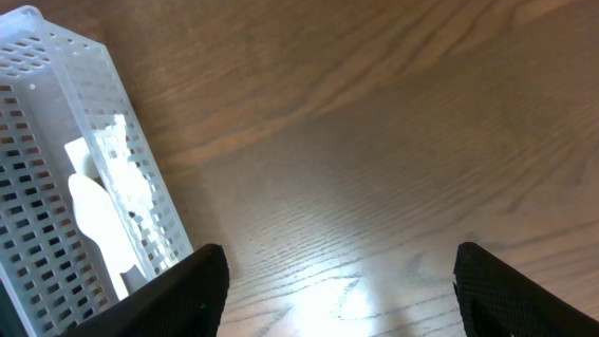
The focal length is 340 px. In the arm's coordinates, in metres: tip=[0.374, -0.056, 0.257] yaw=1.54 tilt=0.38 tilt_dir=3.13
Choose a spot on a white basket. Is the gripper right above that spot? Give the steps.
White basket: pixel (59, 66)
Where the gripper would land: (338, 165)
Offset right in the picture ≈ -0.227 m
Offset up in the picture ≈ 0.088 m
Picture right, in the arm's axes = (cos(yaw), sin(yaw)) = (cos(1.54), sin(1.54)) = (0.031, 1.000)
Picture up, in the arm's axes = (-sin(yaw), cos(yaw)) = (-1.000, 0.031)
Move = offset right × picture right + offset up × picture up = -0.227 × (0.031, 1.000) + 0.088 × (-1.000, 0.031) = (-0.095, -0.224) m
Target = tip + move = (0.374, -0.056) + (-0.095, -0.224) = (0.279, -0.280) m
Distance to move = √((-0.095)² + (-0.224)²) = 0.243 m
Lined up (within 0.02 m)? 0.243 ≥ 0.02, so no
